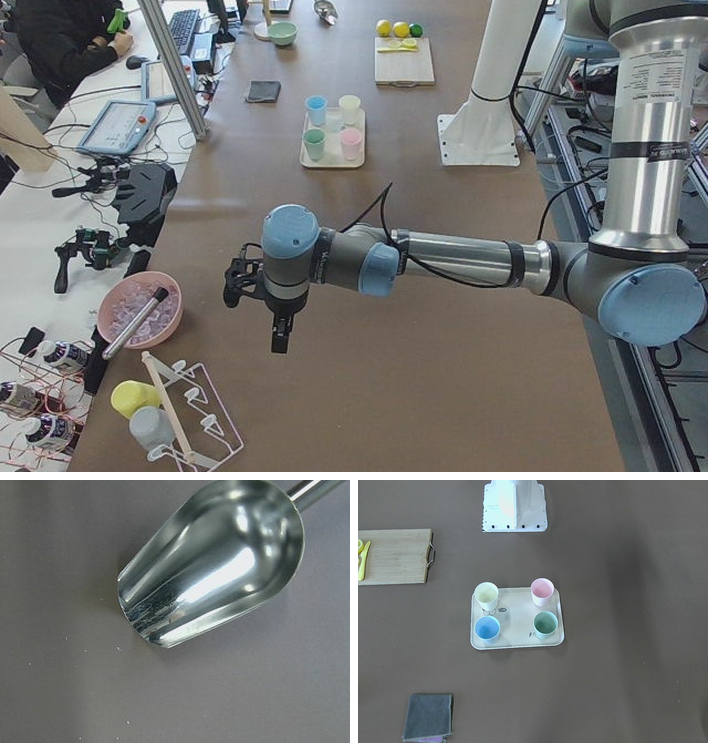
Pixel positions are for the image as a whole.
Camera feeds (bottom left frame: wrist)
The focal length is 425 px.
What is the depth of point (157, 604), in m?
0.33
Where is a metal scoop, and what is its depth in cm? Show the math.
Position in the image: (213, 560)
Edges: (205, 485), (293, 573)
Apparent span = √((293 - 205)² + (573 - 485)²) = 124 px
Real span ≈ 9.2 cm
Distance = focal length · real span / apparent span = 425 · 9.2 / 124 = 31.5 cm
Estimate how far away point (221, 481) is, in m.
0.32
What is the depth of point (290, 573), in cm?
31.7
